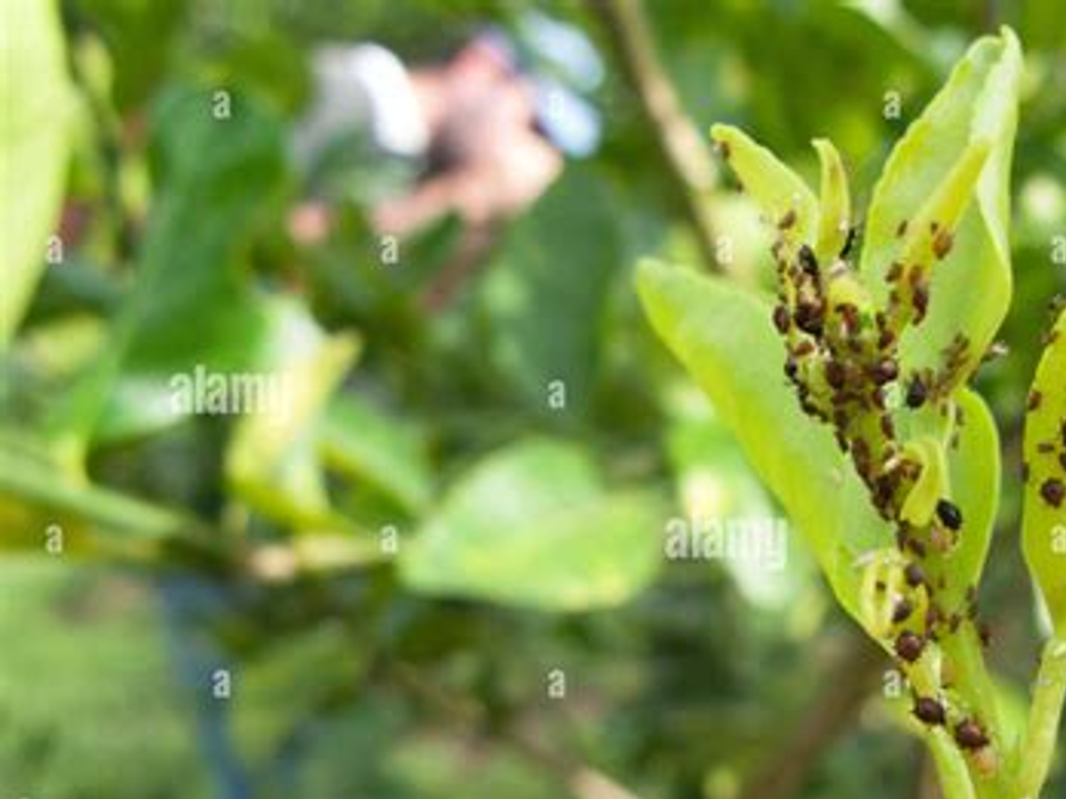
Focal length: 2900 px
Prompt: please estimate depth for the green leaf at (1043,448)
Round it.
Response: 18 centimeters.

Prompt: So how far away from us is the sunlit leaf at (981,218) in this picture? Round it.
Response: 18 centimeters.

